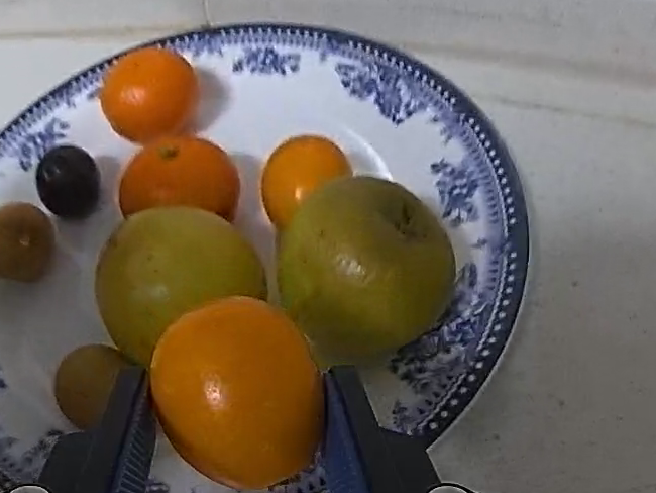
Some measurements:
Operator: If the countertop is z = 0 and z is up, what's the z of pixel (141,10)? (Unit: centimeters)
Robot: 1.5
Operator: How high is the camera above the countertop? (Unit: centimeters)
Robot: 17.0
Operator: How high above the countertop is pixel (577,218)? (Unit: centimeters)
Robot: 0.0
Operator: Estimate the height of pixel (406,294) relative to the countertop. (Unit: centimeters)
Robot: 3.7
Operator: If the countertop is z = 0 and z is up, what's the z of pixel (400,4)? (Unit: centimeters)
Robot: 2.5
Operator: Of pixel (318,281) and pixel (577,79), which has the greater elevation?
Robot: pixel (318,281)
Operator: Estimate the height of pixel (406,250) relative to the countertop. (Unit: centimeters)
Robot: 4.3
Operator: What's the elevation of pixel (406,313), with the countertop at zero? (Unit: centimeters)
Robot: 3.3
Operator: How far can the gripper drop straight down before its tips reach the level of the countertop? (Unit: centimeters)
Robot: 5.0
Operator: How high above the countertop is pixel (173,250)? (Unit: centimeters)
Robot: 4.8
